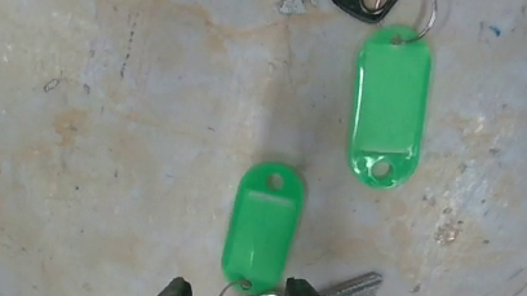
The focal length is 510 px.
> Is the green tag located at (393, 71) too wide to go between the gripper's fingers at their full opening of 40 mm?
no
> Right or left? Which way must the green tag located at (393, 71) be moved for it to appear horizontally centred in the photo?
left
